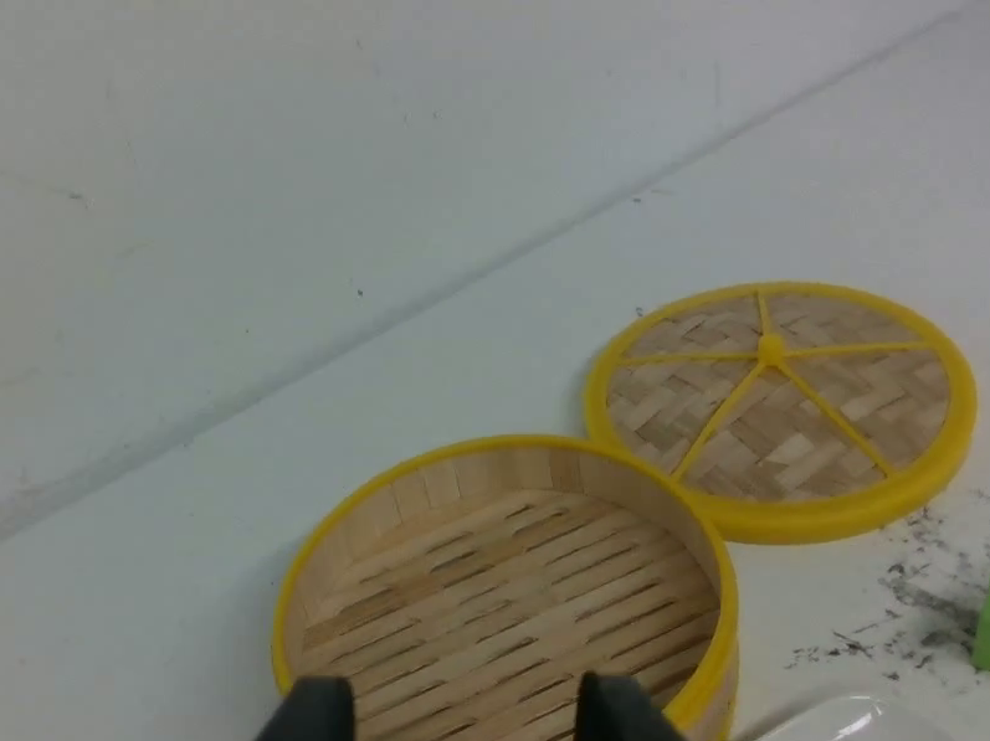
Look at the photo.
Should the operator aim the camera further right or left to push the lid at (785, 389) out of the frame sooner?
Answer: left
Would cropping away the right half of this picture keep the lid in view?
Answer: no
